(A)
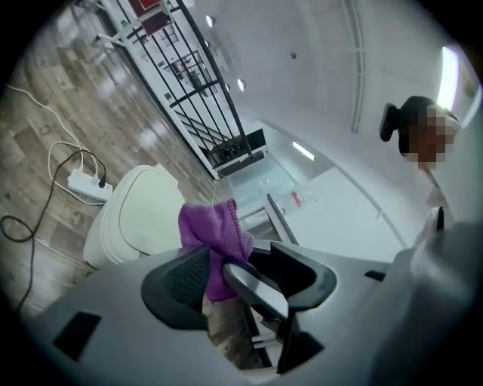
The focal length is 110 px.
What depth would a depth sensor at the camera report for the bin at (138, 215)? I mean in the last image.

roughly 18.2 cm

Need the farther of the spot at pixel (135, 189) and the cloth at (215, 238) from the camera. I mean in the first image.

the spot at pixel (135, 189)

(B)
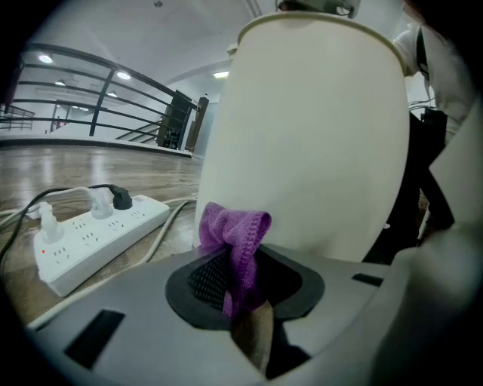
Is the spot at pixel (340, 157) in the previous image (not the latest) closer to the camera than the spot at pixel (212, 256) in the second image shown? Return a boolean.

false

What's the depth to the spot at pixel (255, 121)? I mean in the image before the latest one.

roughly 431.6 cm

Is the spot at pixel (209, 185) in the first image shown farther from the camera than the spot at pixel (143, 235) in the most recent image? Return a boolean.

true

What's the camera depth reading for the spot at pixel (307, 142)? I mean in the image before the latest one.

roughly 213.9 cm

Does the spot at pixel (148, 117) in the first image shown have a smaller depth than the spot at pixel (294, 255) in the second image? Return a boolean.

false

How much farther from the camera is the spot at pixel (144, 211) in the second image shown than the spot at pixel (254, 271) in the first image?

5.8 cm

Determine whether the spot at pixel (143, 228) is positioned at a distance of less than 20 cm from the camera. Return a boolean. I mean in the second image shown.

true

